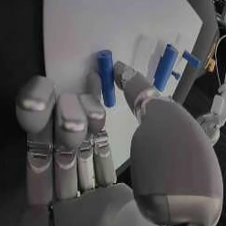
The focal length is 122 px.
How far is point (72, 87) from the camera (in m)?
0.114
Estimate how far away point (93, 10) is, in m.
0.086
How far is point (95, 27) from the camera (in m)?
0.096
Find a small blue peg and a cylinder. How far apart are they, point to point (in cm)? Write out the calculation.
Small blue peg: pixel (105, 76), depth ≈ 12.8 cm
Cylinder: pixel (167, 64), depth ≈ 16.5 cm
Difference in the image plane ≈ 9.0 cm
Depth difference = 16.5 - 12.8 = 3.7 cm
Total distance = √(difference in the image plane² + depth difference²) = √(9.0² + 3.7²) = 9.7 cm
